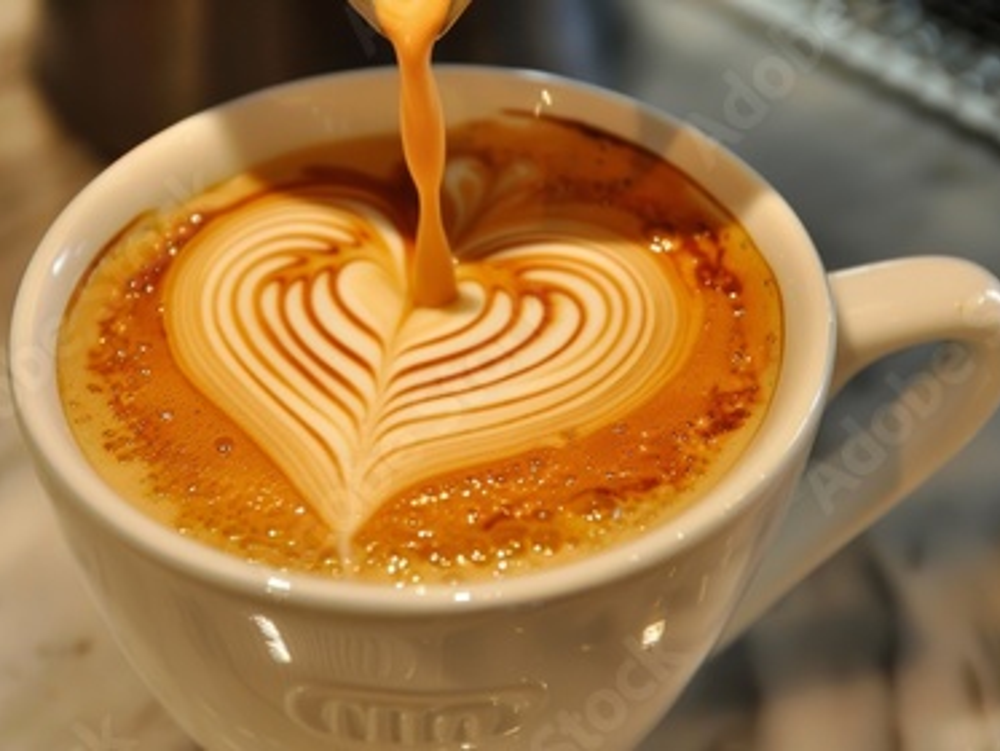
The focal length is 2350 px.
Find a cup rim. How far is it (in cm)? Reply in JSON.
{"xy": [459, 596], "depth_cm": 24.2}
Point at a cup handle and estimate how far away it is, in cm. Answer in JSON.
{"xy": [904, 411], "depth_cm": 29.3}
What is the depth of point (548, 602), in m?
0.24
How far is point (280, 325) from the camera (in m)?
0.28
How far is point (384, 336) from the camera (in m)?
0.28
